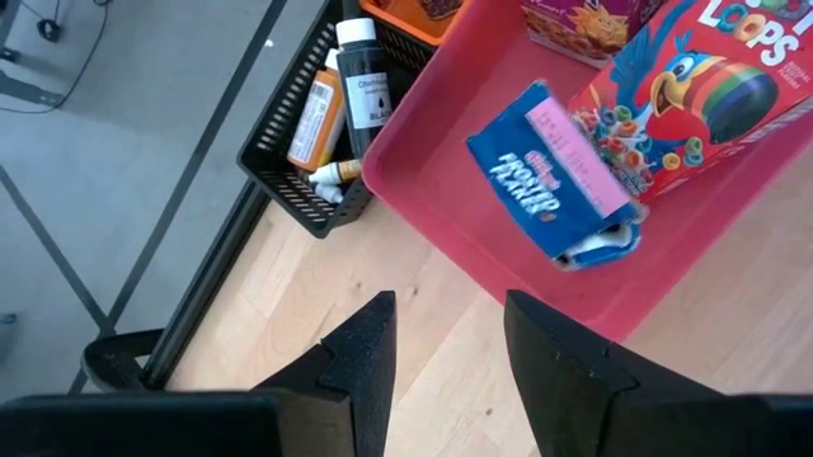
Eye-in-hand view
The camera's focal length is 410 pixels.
what is distance of the black basket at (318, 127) to the camera
Tell me briefly.
=> Close to 12.6 inches.
Give me the fingertip distance to the blue carton at (558, 165). Answer in a sentence.
=> The blue carton at (558, 165) is 3.6 inches away.
Quick one: fingertip distance to the red cereal carton at (694, 83)? Tell me briefly.
=> About 6.9 inches straight-line.
Horizontal alignment with the black basket requires moving which way, left or right? Tell me briefly.
=> left
by how far is the black basket above or below the gripper axis in the wrist cam image
Answer in a sentence.
=> That's 0.9 inches up, gripper frame.
